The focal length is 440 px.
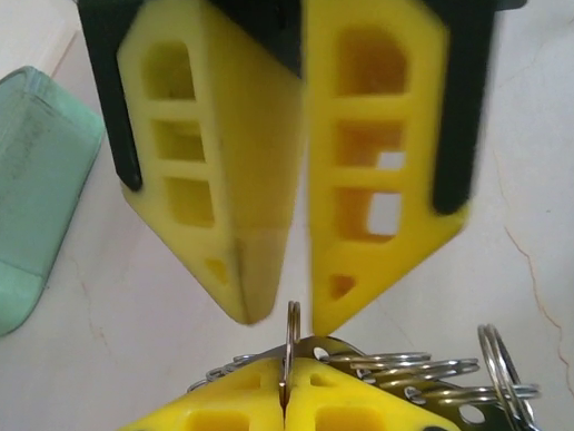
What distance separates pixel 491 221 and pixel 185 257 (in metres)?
0.161

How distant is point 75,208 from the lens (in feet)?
1.376

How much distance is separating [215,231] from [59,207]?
14.86 inches

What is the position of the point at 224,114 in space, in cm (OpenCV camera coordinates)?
(-1.1, -1.8, 7.6)

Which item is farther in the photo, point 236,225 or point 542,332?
point 542,332

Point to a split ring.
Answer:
(289, 333)

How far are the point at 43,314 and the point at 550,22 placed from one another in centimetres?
41.1

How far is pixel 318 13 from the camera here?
0.202 feet

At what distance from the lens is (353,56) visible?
6.6 centimetres

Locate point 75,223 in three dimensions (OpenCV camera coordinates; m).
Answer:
(-0.201, 0.007, 0.410)

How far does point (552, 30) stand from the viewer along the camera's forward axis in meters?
0.234

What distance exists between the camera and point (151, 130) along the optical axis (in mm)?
79

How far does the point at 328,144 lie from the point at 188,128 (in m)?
0.028

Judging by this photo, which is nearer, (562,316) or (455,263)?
(562,316)

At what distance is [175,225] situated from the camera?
84mm

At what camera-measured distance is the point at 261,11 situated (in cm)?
8.8

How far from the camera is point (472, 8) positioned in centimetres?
5.5

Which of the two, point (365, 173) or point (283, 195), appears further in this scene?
point (283, 195)
